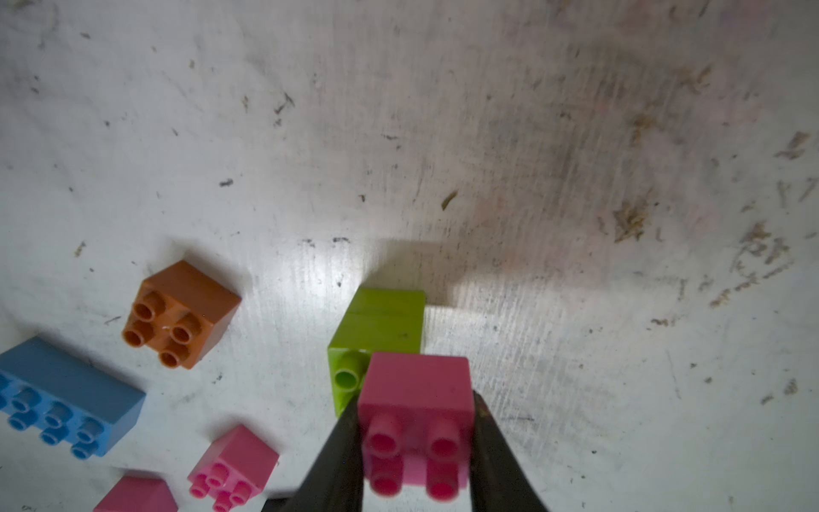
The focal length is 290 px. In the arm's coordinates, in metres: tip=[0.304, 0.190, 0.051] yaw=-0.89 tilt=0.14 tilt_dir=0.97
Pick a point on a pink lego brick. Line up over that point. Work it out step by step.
Pink lego brick: at (416, 402)
Spot straight below the gripper: (419, 413)
Offset right in the image ≈ 0.000 m
Offset up in the image ≈ 0.016 m
Image right, in the arm's axes = (cos(yaw), sin(yaw)) = (cos(-0.89), sin(-0.89)) = (0.629, -0.777)
Image up, in the arm's axes = (-sin(yaw), cos(yaw)) = (0.777, 0.629)
Move = offset right × image right + offset up × image up = 0.000 × (0.629, -0.777) + 0.016 × (0.777, 0.629) = (0.012, 0.010) m
Goal = tip + move = (0.304, 0.190) + (0.012, 0.010) = (0.316, 0.200) m
Length of the move = √(0.012² + 0.010²) = 0.016 m
Already lined up (within 0.02 m)? 0.016 < 0.02, so yes
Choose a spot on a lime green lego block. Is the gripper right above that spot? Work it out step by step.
Lime green lego block: at (382, 322)
Spot straight below the gripper: (419, 413)
Offset right in the image ≈ -0.016 m
Offset up in the image ≈ 0.015 m
Image right, in the arm's axes = (cos(yaw), sin(yaw)) = (cos(-0.89), sin(-0.89)) = (0.629, -0.777)
Image up, in the arm's axes = (-sin(yaw), cos(yaw)) = (0.777, 0.629)
Move = offset right × image right + offset up × image up = -0.016 × (0.629, -0.777) + 0.015 × (0.777, 0.629) = (0.002, 0.022) m
Goal = tip + move = (0.304, 0.190) + (0.002, 0.022) = (0.306, 0.212) m
Length of the move = √(0.002² + 0.022²) = 0.022 m
Lined up (within 0.02 m)? 0.022 ≥ 0.02, so no
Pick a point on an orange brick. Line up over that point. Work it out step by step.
Orange brick: at (183, 308)
Spot straight below the gripper: (419, 413)
Offset right in the image ≈ -0.101 m
Offset up in the image ≈ 0.016 m
Image right, in the arm's axes = (cos(yaw), sin(yaw)) = (cos(-0.89), sin(-0.89)) = (0.629, -0.777)
Image up, in the arm's axes = (-sin(yaw), cos(yaw)) = (0.777, 0.629)
Move = offset right × image right + offset up × image up = -0.101 × (0.629, -0.777) + 0.016 × (0.777, 0.629) = (-0.051, 0.089) m
Goal = tip + move = (0.304, 0.190) + (-0.051, 0.089) = (0.253, 0.279) m
Length of the move = √((-0.051)² + 0.089²) = 0.103 m
Already lined up (within 0.02 m)? 0.103 ≥ 0.02, so no
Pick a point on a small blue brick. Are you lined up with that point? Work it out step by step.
Small blue brick: at (89, 418)
Spot straight below the gripper: (419, 413)
Offset right in the image ≈ -0.171 m
Offset up in the image ≈ -0.047 m
Image right, in the arm's axes = (cos(yaw), sin(yaw)) = (cos(-0.89), sin(-0.89)) = (0.629, -0.777)
Image up, in the arm's axes = (-sin(yaw), cos(yaw)) = (0.777, 0.629)
Move = offset right × image right + offset up × image up = -0.171 × (0.629, -0.777) + (-0.047) × (0.777, 0.629) = (-0.144, 0.103) m
Goal = tip + move = (0.304, 0.190) + (-0.144, 0.103) = (0.160, 0.293) m
Length of the move = √((-0.144)² + 0.103²) = 0.177 m
Lined up (within 0.02 m)? 0.177 ≥ 0.02, so no
